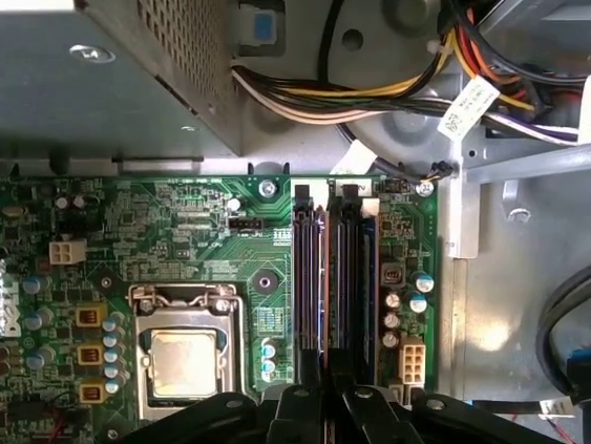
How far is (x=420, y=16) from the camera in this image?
7.89 inches

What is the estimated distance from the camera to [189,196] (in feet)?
0.631

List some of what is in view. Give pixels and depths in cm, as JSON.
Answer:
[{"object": "motherboard", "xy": [165, 224], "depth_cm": 19.2}, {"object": "processor socket", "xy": [184, 352], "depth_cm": 19.0}]

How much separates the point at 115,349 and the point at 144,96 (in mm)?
144

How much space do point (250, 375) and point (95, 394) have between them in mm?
74

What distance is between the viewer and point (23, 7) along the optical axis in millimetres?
49

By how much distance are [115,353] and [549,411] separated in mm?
198

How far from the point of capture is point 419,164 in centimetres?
20.1

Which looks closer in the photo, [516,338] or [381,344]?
[381,344]

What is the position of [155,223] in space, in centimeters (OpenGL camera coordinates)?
(-6.5, -0.1, -19.2)

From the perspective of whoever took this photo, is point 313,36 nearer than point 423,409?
No

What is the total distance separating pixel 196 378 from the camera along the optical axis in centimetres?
19.1

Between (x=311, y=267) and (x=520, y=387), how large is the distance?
137 mm

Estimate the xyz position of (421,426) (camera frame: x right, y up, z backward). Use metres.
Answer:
(0.031, -0.051, -0.100)

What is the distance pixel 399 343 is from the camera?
18.7 centimetres

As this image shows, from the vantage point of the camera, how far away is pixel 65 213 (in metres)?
0.191

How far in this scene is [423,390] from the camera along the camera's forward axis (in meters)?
0.185

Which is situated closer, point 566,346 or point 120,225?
point 120,225
